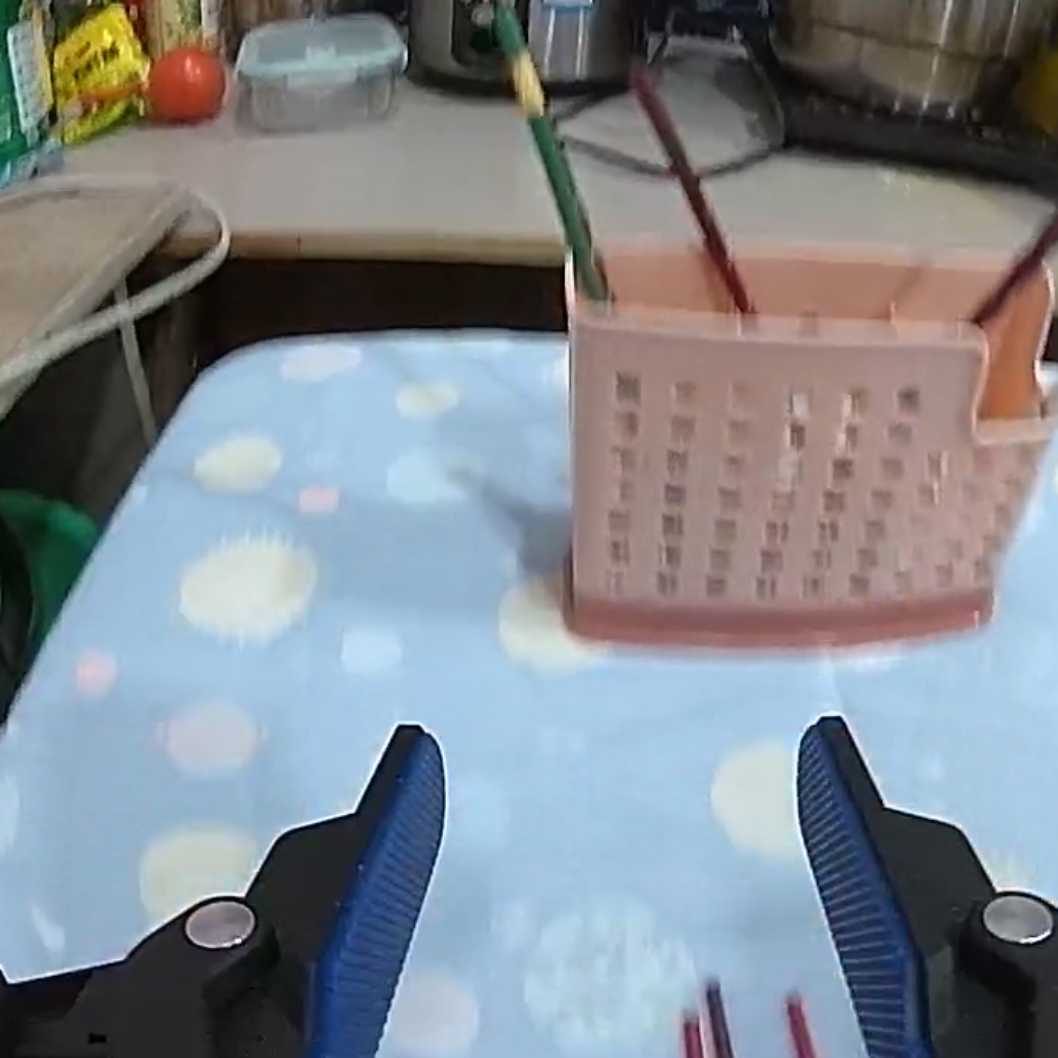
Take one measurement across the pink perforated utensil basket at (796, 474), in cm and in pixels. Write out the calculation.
Real span ≈ 15.6 cm
Opposite edges: (810, 644), (814, 249)
Span in the image = √((814 − 810)² + (644 − 249)²) = 395 px
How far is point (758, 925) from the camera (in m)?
0.280
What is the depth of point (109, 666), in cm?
34.3
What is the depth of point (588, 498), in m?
0.336
